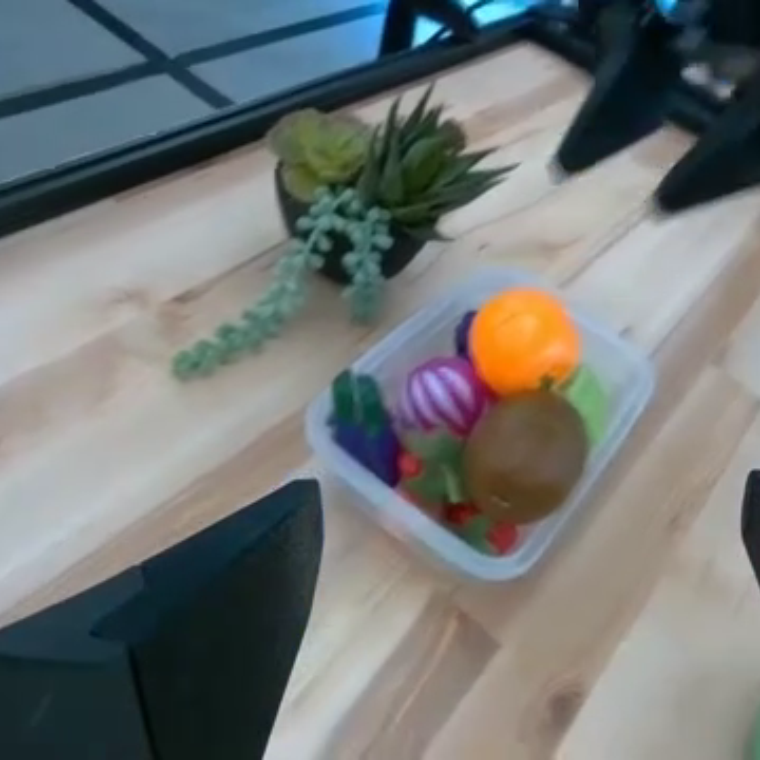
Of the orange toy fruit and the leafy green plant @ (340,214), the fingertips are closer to the orange toy fruit.
